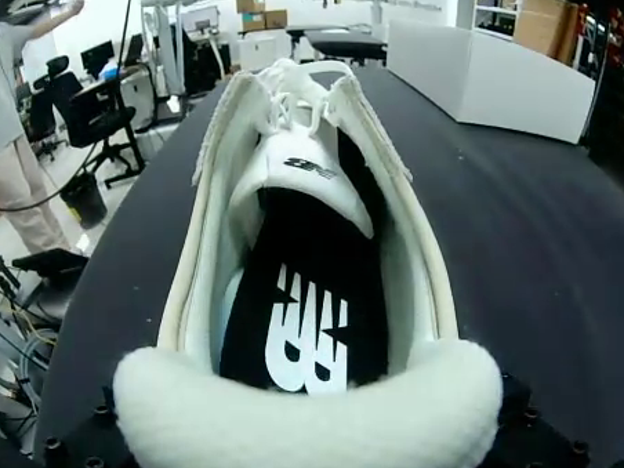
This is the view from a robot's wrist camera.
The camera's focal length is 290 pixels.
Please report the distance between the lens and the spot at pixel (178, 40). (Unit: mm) It's 1579 millimeters away.
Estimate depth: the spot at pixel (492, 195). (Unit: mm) Looks like 232 millimeters.
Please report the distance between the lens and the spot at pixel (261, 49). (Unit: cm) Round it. I'd say 301 centimeters.
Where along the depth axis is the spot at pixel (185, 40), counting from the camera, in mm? I'd say 1781 millimeters.
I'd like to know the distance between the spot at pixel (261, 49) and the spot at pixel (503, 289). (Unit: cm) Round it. My estimate is 374 centimeters.
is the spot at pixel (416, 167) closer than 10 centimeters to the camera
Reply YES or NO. NO.
